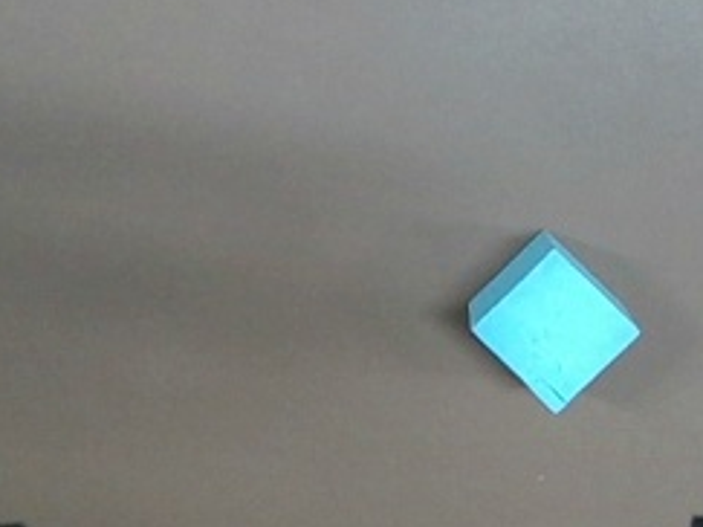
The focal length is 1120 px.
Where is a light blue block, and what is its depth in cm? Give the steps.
Location: (542, 317)
Edge pixels: (503, 273), (601, 371)
Size in the image = sqrt((601 - 503)^2 + (371 - 273)^2) = 139 px
Physical size ≈ 6.9 cm
Depth = focal length * physical size / size in the image = 1120 * 6.9 / 139 = 55.6 cm
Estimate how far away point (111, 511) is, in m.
0.622
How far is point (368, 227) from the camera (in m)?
0.607
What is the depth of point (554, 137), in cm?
60.2
